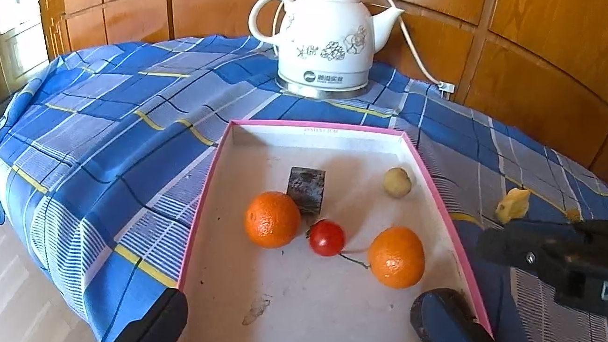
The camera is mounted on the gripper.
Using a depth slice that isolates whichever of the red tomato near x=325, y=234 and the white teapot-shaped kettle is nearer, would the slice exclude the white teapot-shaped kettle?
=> Yes
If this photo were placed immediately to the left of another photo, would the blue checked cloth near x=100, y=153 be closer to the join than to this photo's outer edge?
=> No
